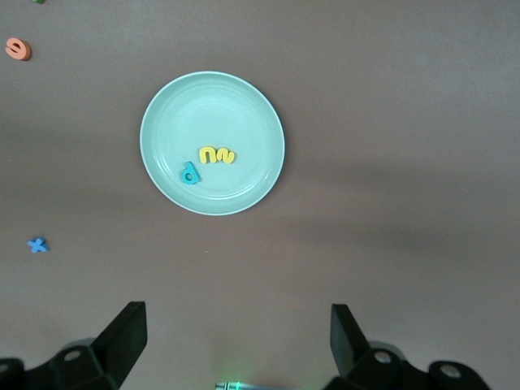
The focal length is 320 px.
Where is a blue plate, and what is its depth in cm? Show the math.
Location: (215, 110)
Opposite edges: (140, 143), (283, 143)
Size in pixels = 283 - 140 = 143 px
Physical size ≈ 19.6 cm
Depth = focal length * physical size / size in pixels = 320 * 19.6 / 143 = 43.9 cm
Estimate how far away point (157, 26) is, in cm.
40.4
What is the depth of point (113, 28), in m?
0.406
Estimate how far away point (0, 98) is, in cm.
44.1
